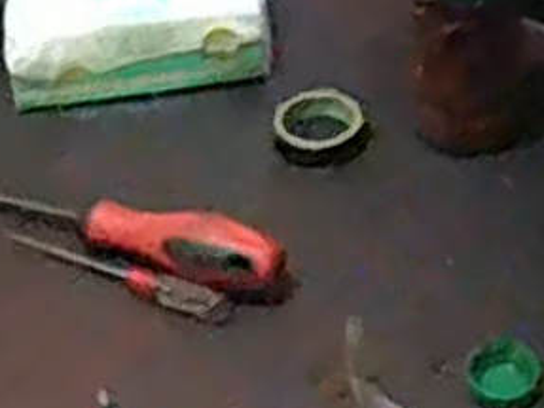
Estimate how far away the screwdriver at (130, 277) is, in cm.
61.0
